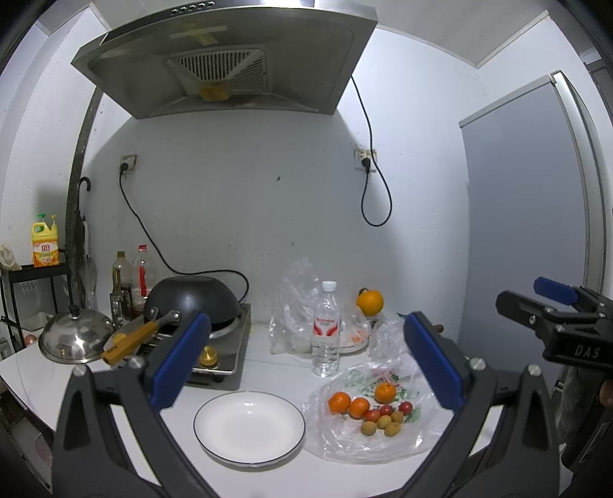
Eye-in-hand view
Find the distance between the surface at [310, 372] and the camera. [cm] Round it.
51 cm.
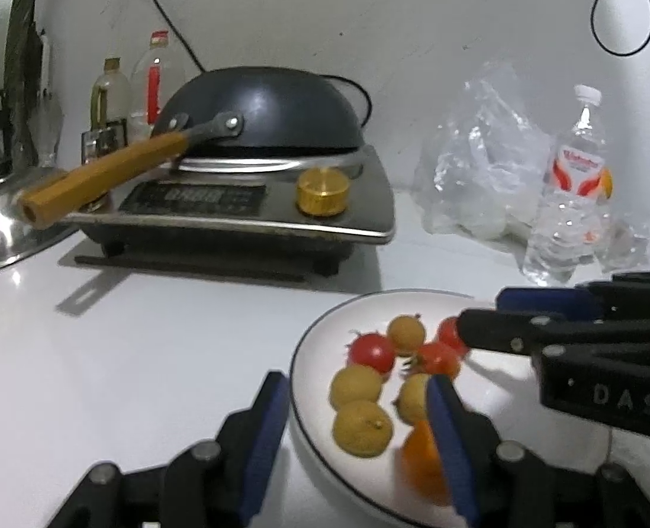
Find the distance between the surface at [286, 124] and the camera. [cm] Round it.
38 cm.
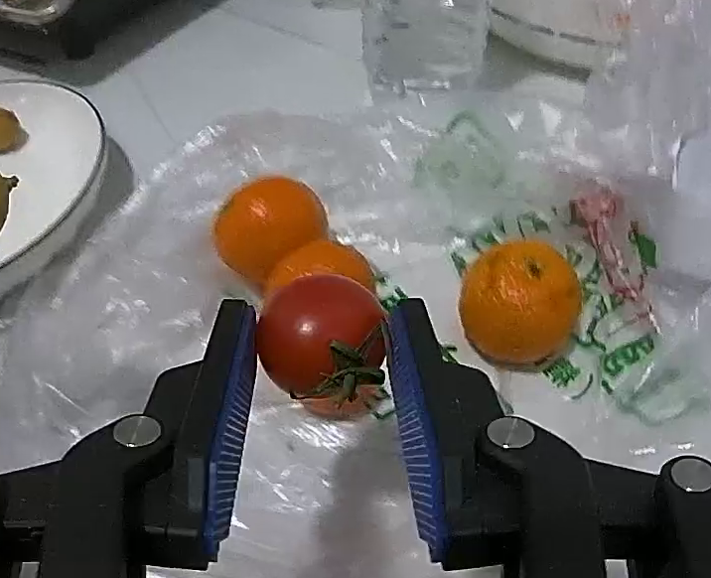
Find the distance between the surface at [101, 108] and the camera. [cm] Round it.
34 cm.
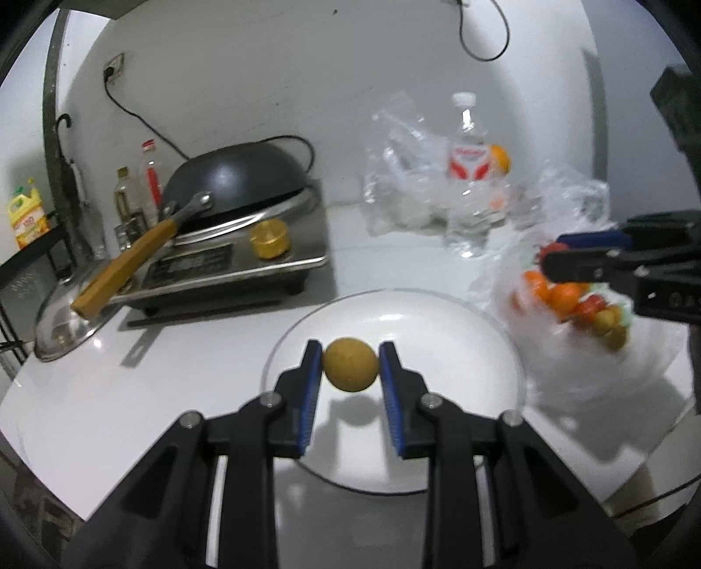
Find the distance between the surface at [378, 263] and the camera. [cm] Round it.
37 cm.
